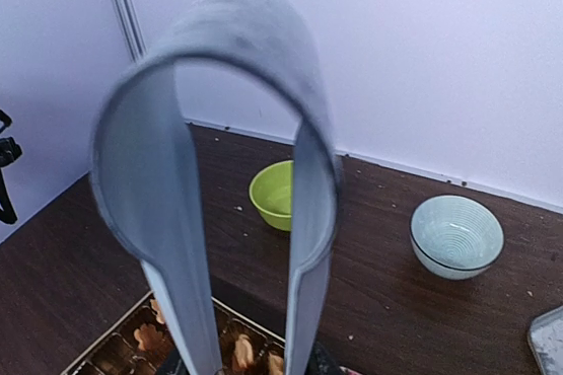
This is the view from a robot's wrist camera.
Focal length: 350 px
Rotate the picture 90 degrees clockwise: which edge, bottom or top, is the pale blue bowl seen at (458, 237) now closer to? Bottom.
If you guide a person facing the camera toward the pale blue bowl seen at (458, 237) by clock directions, with 12 straight ahead, is it closer to 3 o'clock or 9 o'clock? 9 o'clock.
